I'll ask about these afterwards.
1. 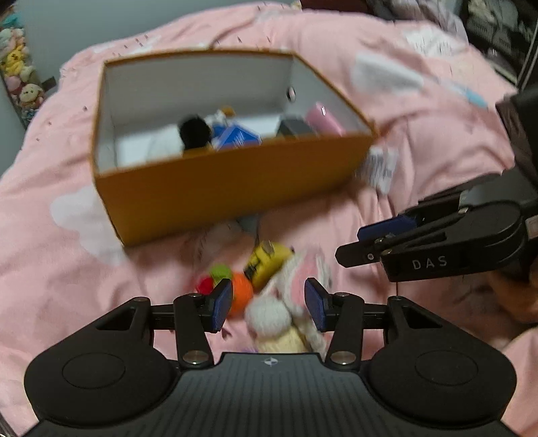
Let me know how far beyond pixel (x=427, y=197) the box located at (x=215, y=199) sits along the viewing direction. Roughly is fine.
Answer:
5 cm
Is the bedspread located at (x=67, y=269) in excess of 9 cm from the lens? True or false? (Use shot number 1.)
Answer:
true
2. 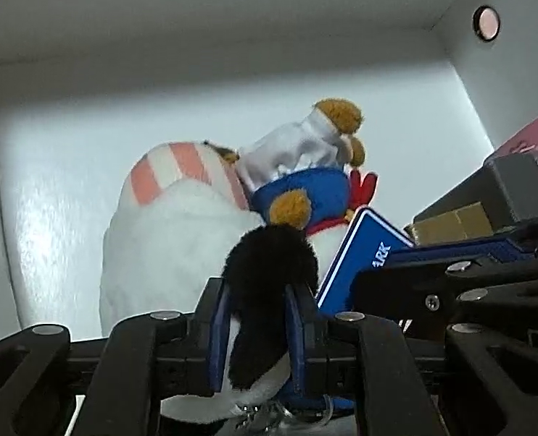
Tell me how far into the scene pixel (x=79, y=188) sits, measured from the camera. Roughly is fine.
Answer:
24 cm
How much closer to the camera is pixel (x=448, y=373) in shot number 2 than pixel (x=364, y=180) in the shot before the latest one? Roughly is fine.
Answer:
23 cm
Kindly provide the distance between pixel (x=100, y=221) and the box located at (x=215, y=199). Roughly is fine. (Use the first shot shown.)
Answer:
13 cm
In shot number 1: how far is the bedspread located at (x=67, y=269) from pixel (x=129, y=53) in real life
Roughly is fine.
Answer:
77 cm
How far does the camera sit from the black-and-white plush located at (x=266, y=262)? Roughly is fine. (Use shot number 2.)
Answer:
14 cm
